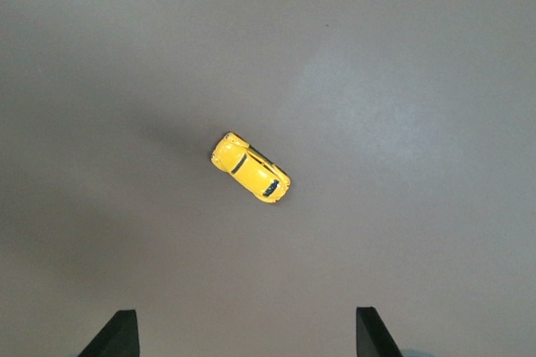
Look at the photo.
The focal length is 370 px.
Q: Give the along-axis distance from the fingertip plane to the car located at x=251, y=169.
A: I'd say 11 inches.
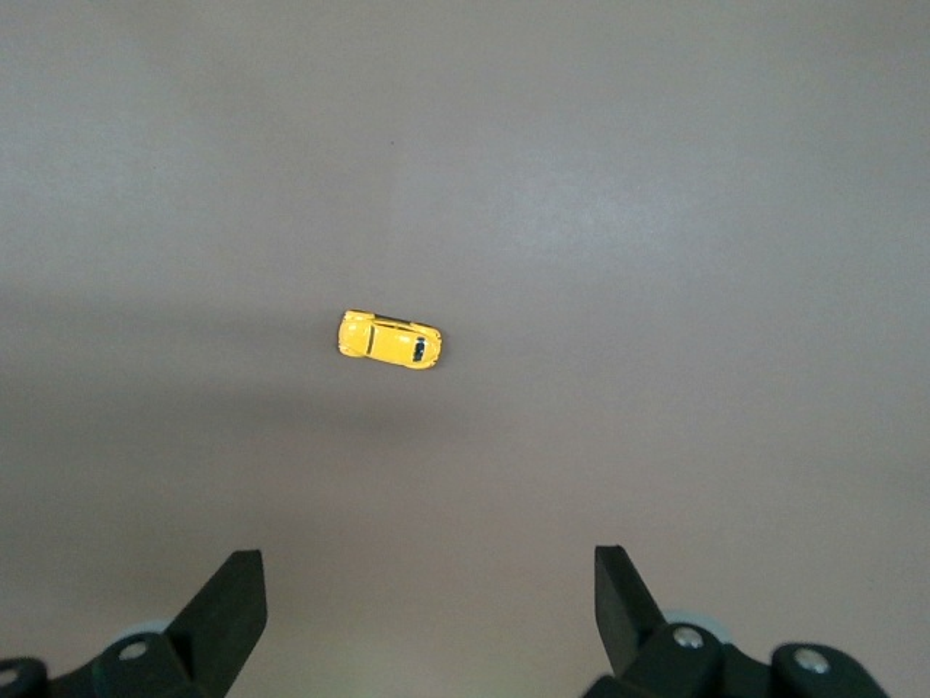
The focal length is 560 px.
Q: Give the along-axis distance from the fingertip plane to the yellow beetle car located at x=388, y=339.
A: I'd say 16 inches.
